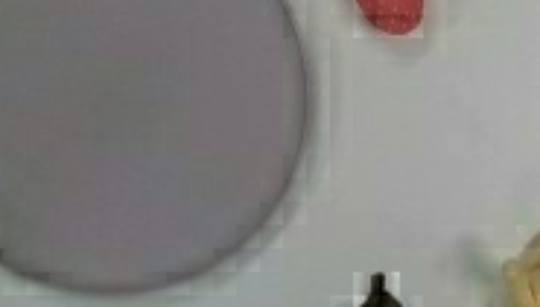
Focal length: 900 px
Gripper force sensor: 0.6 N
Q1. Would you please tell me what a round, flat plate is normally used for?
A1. Holding or serving food.

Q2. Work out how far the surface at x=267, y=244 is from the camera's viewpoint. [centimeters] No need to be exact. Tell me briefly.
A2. Maybe 58 centimetres.

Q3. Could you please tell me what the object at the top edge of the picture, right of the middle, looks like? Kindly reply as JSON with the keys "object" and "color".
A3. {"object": "rounded item, only partly in view", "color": "red"}

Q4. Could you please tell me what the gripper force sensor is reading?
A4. The gripper force sensor is reading 0.6 N.

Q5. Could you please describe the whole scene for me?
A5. A large, round grey object, which looks like a plate or disc, takes up much of the left side of a pale grey surface. A rounded red item is partly visible at the top, a dark object pokes in at the bottom, and something yellowish-tan sits at the lower right edge. The picture is rather blurry, and several things are cut off by its edges.

